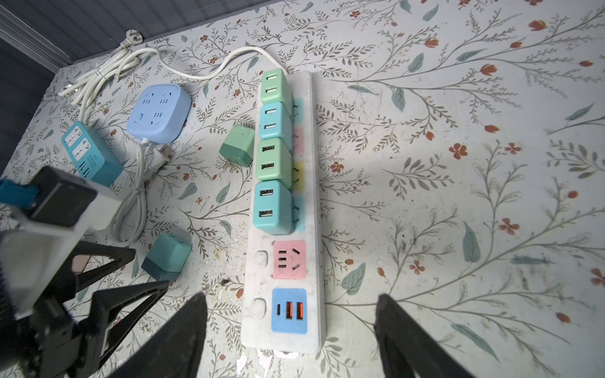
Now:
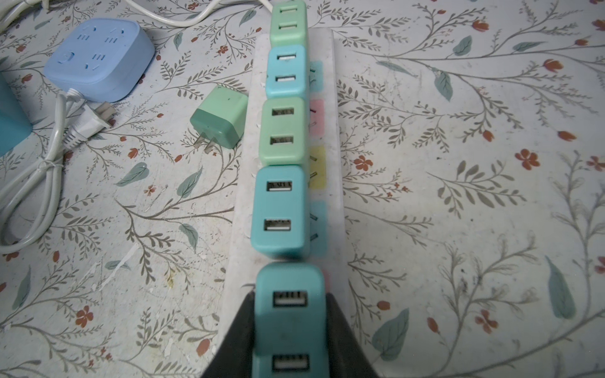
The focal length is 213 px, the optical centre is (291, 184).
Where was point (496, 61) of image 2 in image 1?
[442, 72]
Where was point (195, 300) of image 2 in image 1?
[233, 266]
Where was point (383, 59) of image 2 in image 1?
[353, 83]
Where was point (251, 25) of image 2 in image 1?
[255, 70]
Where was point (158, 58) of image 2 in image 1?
[194, 105]
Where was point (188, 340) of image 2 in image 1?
[231, 290]
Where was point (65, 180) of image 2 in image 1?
[147, 199]
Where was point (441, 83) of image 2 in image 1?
[397, 97]
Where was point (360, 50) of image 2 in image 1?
[336, 79]
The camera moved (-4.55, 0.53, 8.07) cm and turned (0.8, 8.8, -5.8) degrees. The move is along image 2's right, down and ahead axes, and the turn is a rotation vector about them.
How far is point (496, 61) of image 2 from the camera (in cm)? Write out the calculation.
Match in image 1: (442, 72)
Lens distortion: small, but non-square pixels can throw off triangulation
Depth ≈ 20.7 cm
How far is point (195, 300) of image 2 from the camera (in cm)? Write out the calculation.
Match in image 1: (233, 266)
Lens distortion: small, but non-square pixels can throw off triangulation
Depth ≈ 16.1 cm
